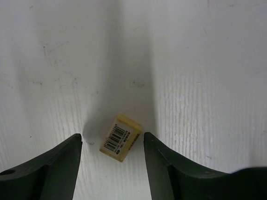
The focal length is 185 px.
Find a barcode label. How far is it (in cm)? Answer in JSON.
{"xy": [121, 137], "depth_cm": 14.1}
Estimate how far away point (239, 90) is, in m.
0.136
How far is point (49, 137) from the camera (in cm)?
16.0
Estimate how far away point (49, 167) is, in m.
0.082
